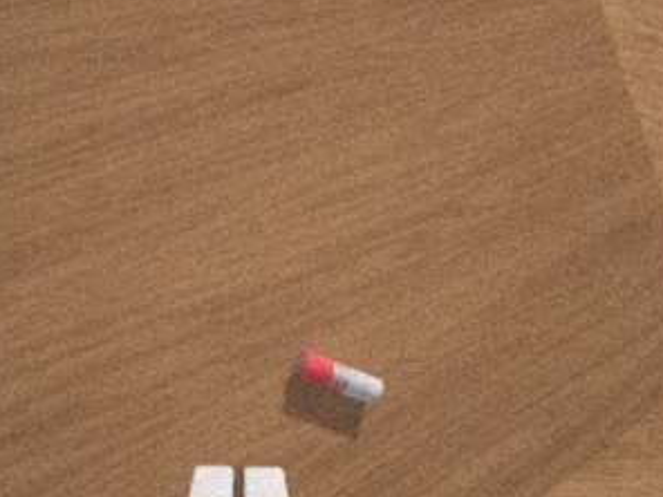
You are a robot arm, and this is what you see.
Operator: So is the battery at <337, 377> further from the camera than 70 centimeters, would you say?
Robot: No.
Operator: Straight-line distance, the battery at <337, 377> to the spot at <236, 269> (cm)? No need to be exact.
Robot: Around 8 centimeters.
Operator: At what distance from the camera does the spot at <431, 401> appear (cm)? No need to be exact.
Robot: I'd estimate 36 centimeters.
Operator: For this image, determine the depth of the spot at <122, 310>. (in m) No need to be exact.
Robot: Its depth is about 0.27 meters.
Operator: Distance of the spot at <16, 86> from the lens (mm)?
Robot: I'd say 265 millimeters.
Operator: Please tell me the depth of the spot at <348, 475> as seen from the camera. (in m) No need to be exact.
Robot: About 0.32 meters from the camera.
